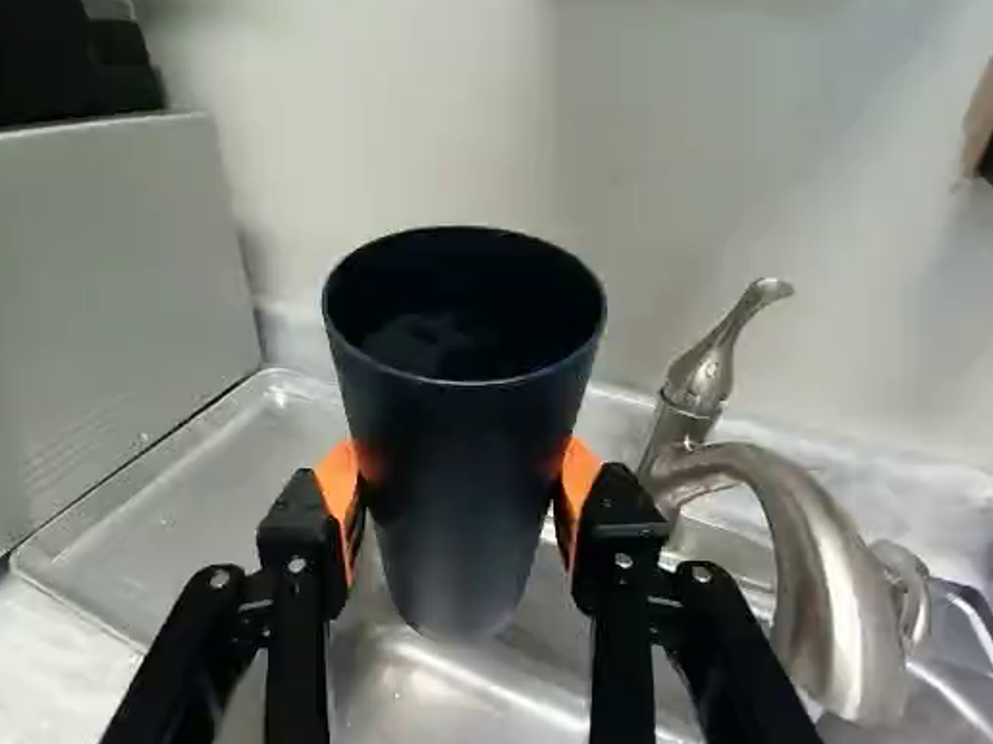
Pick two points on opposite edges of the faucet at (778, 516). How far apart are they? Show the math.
True span ≈ 23.6 cm
Edges: (697, 344), (875, 721)
Apparent span = sqrt((875 - 697)^2 + (721 - 344)^2) = 417 px
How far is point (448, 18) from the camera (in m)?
0.393
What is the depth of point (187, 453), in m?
0.497
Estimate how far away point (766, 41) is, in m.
0.332
